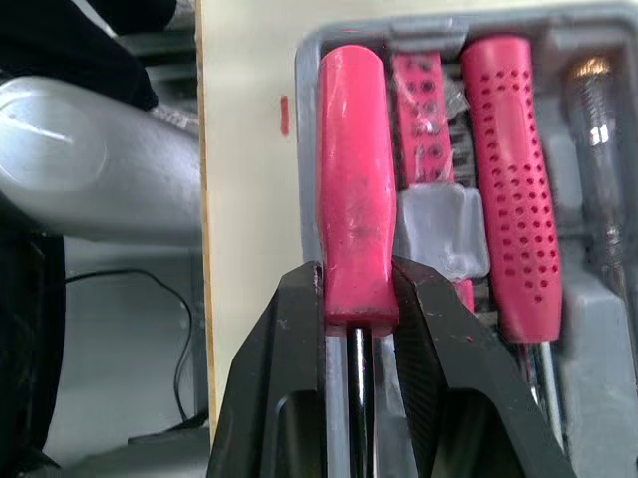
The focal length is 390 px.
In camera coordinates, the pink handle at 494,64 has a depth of 127 millimeters.
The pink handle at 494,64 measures 21 millimeters across.
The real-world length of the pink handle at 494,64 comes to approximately 99 millimeters.
